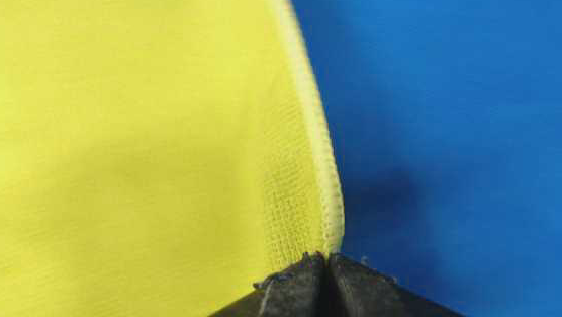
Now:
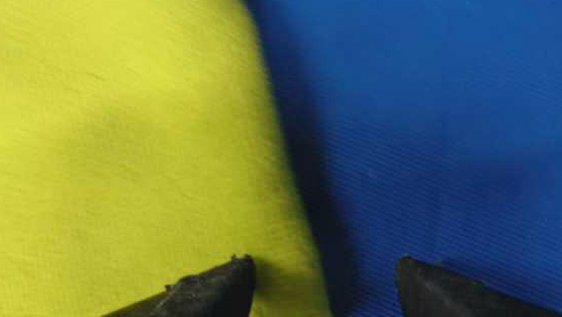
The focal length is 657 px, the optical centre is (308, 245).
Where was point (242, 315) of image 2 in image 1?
on the gripper
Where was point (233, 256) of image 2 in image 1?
moved
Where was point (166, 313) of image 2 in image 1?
on the gripper
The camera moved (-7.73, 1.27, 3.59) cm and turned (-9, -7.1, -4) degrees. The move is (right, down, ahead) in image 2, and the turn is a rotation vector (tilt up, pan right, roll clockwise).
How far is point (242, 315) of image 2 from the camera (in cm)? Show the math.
In image 1: it moves with the camera, so can't triangulate
Estimated depth ≈ 14.8 cm
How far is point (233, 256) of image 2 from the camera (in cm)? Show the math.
In image 1: it moved, so can't triangulate
Estimated depth ≈ 16.9 cm
